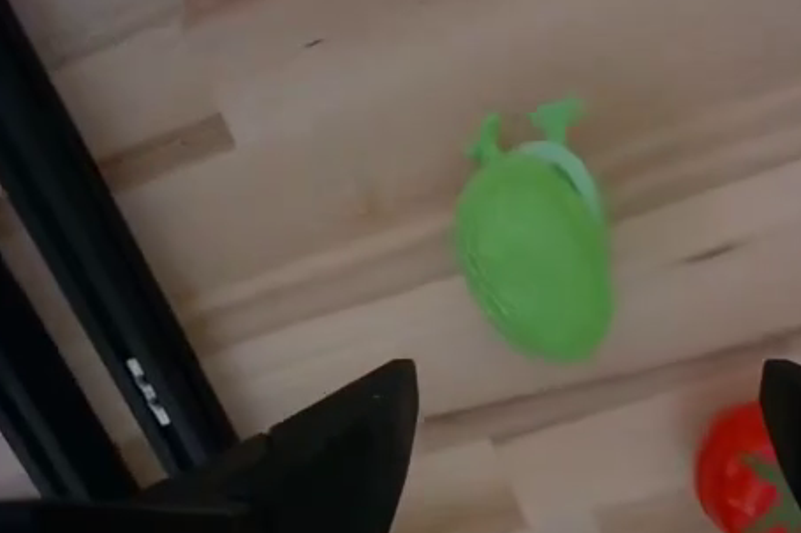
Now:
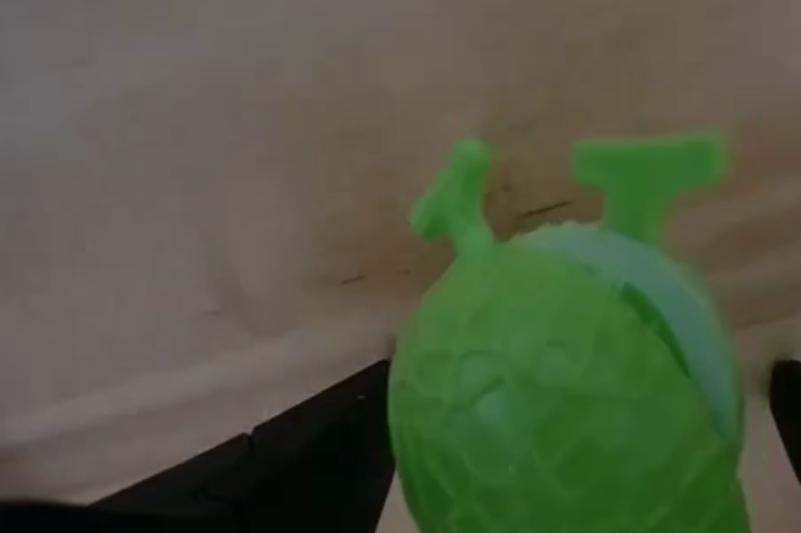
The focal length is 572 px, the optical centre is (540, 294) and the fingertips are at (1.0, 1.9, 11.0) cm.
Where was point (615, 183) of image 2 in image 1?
[547, 122]
